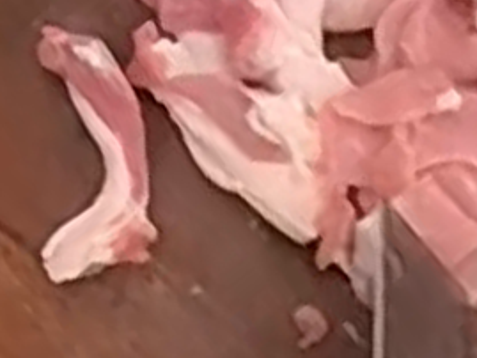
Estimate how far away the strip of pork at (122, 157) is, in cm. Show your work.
Edges: (70, 31), (73, 282)
True size ≈ 8.4 cm
Apparent size = sqrt((73 - 70)^2 + (282 - 31)^2) = 251 px
Focal length ≈ 1340 px
Depth = focal length * true size / apparent size = 1340 * 8.4 / 251 = 44.8 cm
